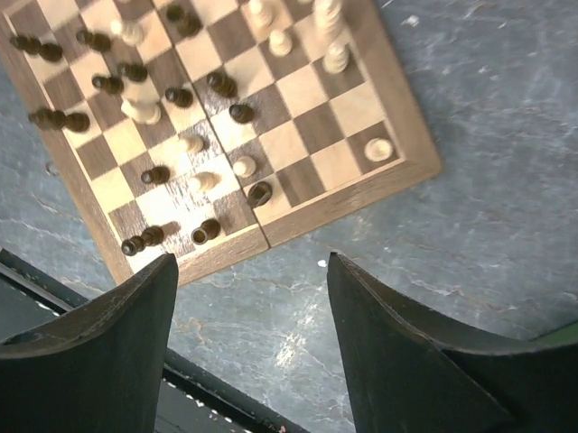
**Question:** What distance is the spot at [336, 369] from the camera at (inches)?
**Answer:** Somewhere near 14.0 in.

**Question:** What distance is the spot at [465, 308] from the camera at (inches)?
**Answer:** Somewhere near 13.2 in.

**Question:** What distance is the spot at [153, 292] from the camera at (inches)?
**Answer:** Somewhere near 4.3 in.

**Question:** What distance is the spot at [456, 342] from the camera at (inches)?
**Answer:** Somewhere near 2.7 in.

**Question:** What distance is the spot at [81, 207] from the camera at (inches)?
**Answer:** Somewhere near 12.9 in.

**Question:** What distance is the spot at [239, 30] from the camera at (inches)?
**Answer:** Somewhere near 11.4 in.

